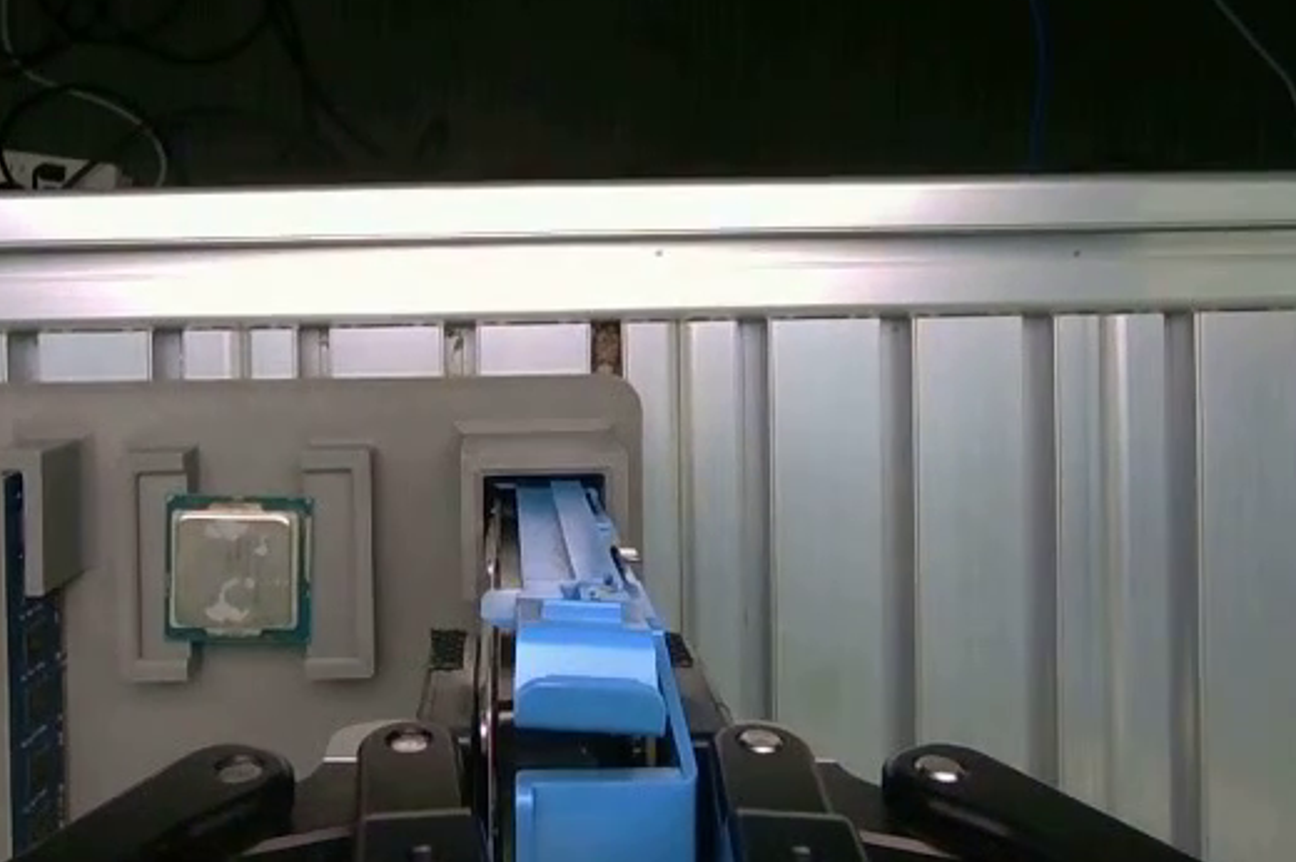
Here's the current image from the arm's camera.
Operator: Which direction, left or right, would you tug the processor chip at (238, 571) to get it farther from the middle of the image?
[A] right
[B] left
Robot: B
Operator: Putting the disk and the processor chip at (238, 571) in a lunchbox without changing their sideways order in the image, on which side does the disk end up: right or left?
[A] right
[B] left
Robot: A
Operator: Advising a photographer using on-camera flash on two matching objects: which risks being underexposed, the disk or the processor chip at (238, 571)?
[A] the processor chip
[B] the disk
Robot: A
